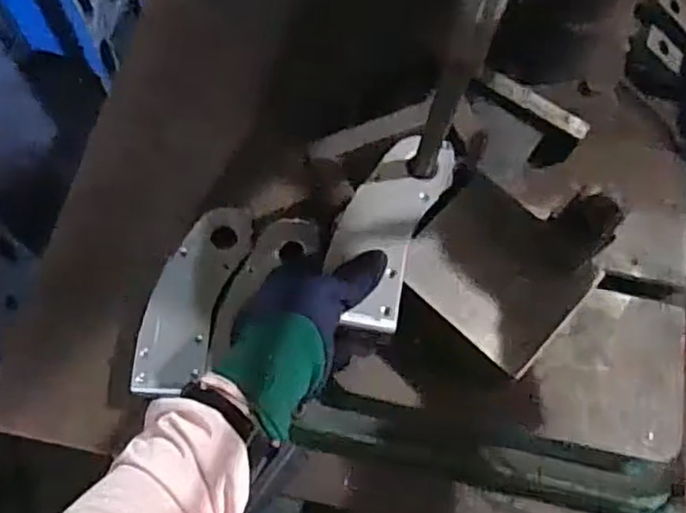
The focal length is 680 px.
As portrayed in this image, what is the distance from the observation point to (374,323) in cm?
50.1

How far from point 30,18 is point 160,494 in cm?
77.7

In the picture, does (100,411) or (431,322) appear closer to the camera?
(431,322)

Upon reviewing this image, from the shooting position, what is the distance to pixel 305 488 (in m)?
0.595

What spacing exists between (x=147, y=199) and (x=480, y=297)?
1.080ft

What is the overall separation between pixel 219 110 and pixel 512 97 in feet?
0.968

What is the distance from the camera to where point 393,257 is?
51.5cm

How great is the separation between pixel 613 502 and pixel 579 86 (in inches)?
14.96

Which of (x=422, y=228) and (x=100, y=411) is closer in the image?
(x=422, y=228)

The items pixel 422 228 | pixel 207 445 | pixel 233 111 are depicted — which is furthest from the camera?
pixel 233 111

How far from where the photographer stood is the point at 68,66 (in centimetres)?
102.7

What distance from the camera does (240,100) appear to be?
0.713 metres

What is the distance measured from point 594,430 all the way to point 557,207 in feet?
0.667

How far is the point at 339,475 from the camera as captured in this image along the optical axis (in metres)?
0.596

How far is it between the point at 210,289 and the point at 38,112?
61.1 cm

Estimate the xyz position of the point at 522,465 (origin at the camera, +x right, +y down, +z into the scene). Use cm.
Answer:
(15.2, 17.7, 57.7)

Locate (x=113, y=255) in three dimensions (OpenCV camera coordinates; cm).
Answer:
(-21.5, -0.1, 62.9)

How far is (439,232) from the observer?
52.4 centimetres

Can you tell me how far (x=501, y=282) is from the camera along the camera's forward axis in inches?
19.94

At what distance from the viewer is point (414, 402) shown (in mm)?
576

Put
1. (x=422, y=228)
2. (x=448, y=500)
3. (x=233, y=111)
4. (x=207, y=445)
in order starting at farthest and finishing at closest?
(x=233, y=111) > (x=448, y=500) > (x=422, y=228) > (x=207, y=445)

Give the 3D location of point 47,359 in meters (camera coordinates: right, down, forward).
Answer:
(-0.269, 0.093, 0.610)

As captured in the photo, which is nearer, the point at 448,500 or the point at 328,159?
the point at 328,159
